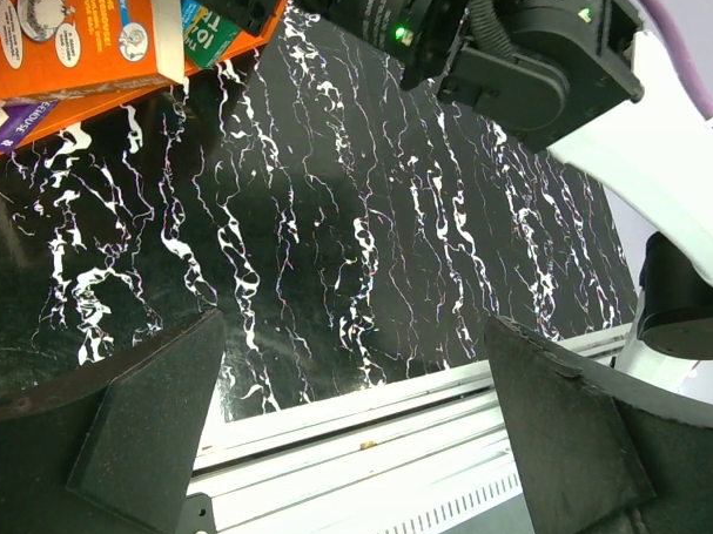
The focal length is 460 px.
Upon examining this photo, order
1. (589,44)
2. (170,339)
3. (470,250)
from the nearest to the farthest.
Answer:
(170,339), (589,44), (470,250)

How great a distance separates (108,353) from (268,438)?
16.6cm

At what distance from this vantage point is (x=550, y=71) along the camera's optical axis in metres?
0.20

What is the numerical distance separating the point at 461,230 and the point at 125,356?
0.59 metres

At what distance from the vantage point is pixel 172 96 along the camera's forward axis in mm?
489

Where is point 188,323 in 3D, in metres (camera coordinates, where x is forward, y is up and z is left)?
(0.134, -0.016, 0.049)

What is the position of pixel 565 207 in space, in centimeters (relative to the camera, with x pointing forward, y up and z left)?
(79.2, 10.4, -36.4)

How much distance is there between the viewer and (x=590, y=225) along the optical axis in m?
0.82

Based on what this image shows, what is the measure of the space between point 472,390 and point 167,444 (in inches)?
20.86

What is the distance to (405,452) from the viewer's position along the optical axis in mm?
514

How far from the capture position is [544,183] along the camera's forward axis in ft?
2.56

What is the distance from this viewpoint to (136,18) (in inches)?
10.95

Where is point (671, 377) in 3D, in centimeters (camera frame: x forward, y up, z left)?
(43.4, -10.6, -30.4)

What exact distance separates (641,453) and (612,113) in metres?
0.20

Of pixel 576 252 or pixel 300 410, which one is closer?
pixel 300 410

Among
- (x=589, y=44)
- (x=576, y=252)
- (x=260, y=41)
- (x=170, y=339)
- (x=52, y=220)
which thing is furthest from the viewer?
(x=576, y=252)

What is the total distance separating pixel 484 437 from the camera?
573mm

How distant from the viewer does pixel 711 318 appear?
0.31 meters

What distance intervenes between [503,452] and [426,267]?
0.25 metres

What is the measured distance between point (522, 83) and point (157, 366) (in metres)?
0.18

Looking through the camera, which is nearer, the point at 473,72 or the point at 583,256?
the point at 473,72

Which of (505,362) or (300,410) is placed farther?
(300,410)

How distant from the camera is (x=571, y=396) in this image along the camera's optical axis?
92 millimetres
